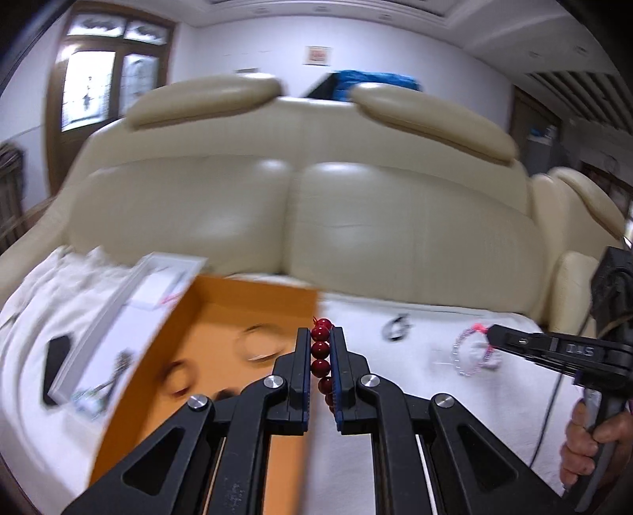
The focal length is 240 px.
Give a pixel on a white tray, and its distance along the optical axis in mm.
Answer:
(118, 317), 311 mm

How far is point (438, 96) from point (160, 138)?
13.210 feet

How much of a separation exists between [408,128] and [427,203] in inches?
9.21

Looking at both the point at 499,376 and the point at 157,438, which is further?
the point at 499,376

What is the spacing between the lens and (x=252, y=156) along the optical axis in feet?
1.704

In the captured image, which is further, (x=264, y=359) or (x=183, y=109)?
(x=183, y=109)

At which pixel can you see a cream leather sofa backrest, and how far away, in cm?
(316, 222), 45.9 cm

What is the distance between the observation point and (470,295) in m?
0.435

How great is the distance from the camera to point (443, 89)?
2640mm

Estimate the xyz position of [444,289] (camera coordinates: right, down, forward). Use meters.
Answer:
(0.250, 0.033, 0.430)

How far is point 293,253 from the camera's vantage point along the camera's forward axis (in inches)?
18.60

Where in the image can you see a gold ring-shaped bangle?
(261,345)

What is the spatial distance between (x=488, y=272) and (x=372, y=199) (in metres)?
0.297

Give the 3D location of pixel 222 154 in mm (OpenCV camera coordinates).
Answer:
(-232, -290, 518)

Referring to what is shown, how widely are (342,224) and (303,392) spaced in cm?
40.1

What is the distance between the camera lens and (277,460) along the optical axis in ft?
0.647

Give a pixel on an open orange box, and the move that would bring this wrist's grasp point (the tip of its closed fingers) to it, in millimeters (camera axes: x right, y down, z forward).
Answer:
(237, 309), offset (-126, 24, 242)

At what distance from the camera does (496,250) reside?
43.0 centimetres

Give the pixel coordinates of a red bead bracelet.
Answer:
(320,351)

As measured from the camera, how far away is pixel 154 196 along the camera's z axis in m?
0.446

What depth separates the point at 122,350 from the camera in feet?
0.876

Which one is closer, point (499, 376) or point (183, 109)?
point (499, 376)
